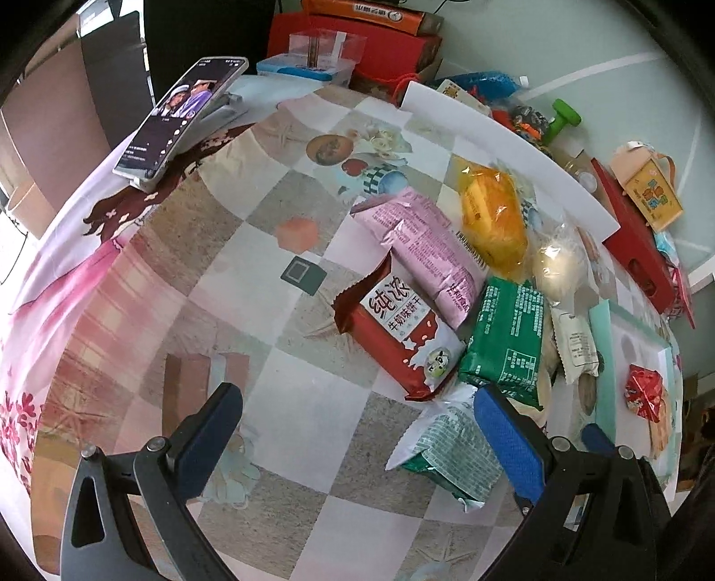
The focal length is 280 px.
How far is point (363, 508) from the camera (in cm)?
12.6
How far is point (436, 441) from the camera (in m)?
0.119
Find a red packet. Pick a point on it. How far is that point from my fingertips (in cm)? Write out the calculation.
Where the fingertips would meet: at (355, 379), depth ≈ 13.1 cm
Red packet: at (380, 309), depth ≈ 14.6 cm
Ahead = object depth - fingertip depth = 14.6 - 13.1 = 1.5 cm
Right of the fingertips ≈ 1.3 cm
Down from the fingertips ≈ -3.4 cm
Distance = √(ahead² + right² + down²) = √(1.5² + 1.3² + (-3.4)²) = 3.9 cm
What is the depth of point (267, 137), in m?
0.192
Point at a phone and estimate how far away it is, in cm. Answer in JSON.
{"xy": [142, 162], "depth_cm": 16.4}
